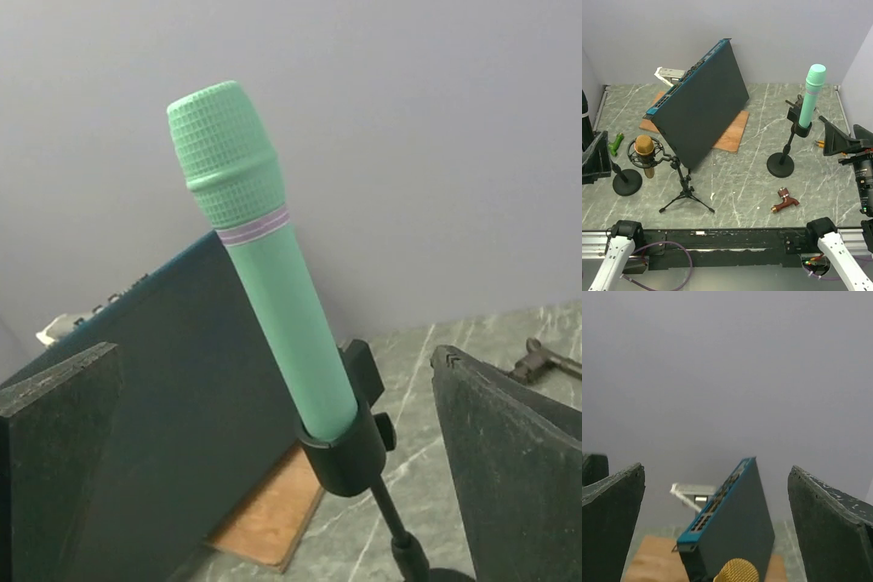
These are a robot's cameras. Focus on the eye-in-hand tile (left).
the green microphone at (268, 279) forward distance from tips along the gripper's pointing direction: 8.5 centimeters.
